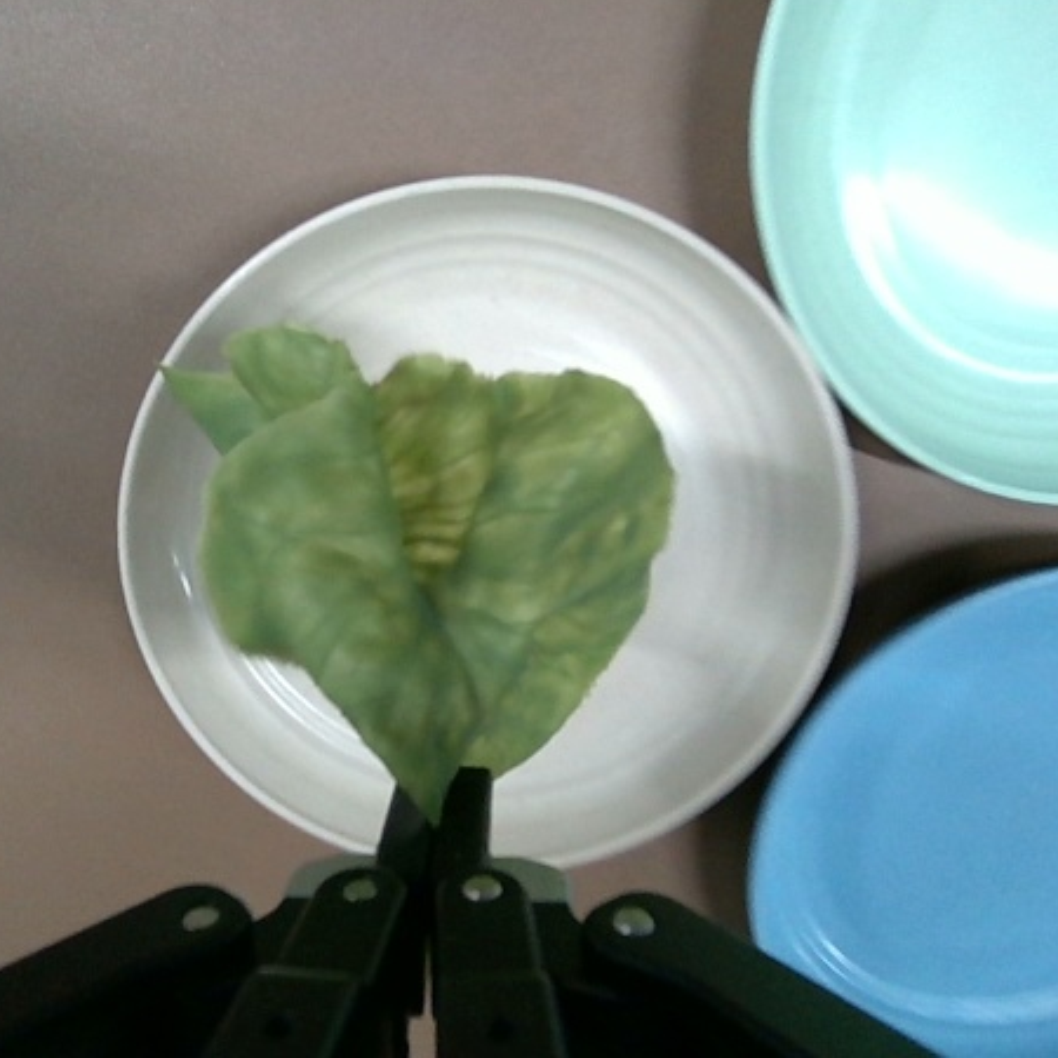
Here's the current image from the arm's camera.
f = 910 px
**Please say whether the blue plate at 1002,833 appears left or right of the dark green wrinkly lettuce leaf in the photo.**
right

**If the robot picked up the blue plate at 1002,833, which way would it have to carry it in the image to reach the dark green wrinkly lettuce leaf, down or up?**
up

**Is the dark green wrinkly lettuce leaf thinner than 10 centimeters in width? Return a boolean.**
true

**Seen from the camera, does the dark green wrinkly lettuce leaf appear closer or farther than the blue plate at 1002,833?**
closer

